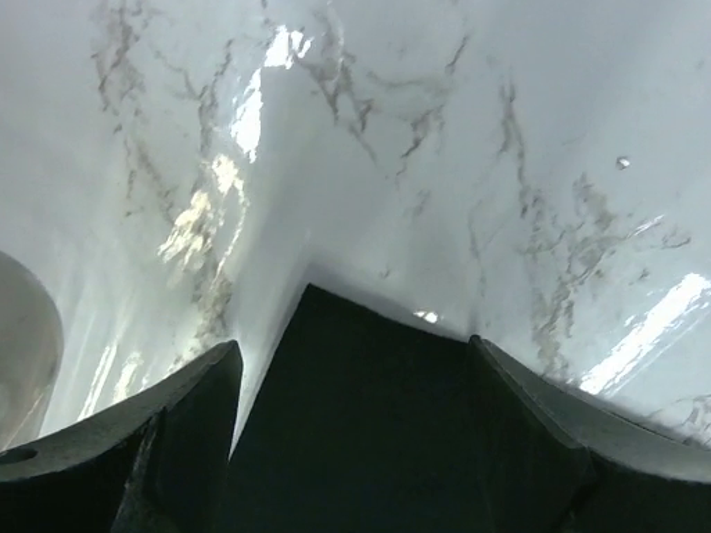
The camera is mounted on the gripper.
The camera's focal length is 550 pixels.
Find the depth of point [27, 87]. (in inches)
5.1 in

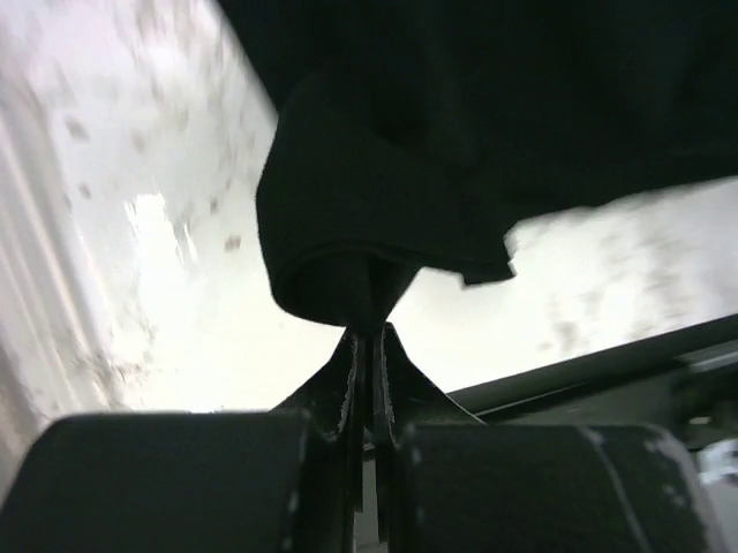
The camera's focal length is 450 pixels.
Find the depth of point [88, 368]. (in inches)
10.9 in

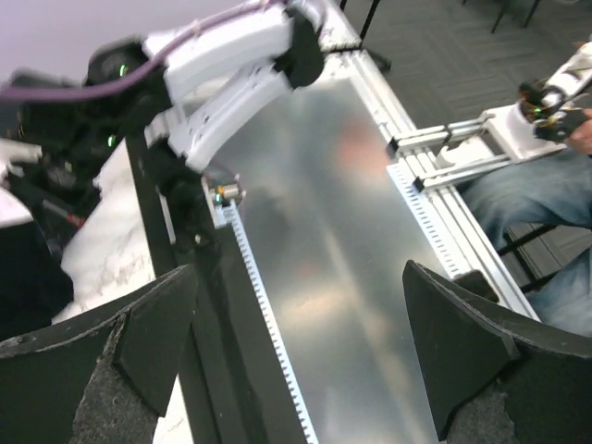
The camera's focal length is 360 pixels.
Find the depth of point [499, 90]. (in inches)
90.1 in

